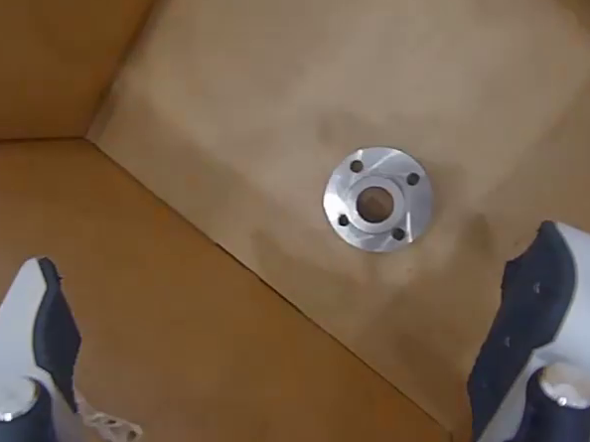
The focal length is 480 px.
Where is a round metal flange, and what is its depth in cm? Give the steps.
Pixel: (376, 201)
Edge pixels: (324, 199), (431, 199)
Size in pixels = 431 - 324 = 107 px
Actual size ≈ 5.7 cm
Distance = focal length * actual size / size in pixels = 480 * 5.7 / 107 = 25.6 cm
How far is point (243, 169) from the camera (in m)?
0.276
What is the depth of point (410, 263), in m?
0.262
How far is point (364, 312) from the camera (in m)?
0.275
